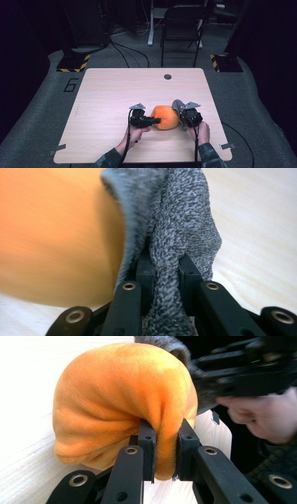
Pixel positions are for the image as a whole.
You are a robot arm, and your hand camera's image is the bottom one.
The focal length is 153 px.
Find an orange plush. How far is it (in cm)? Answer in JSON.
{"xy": [115, 395], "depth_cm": 8.3}
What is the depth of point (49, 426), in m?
0.157
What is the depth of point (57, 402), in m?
0.092
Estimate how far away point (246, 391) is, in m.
0.156
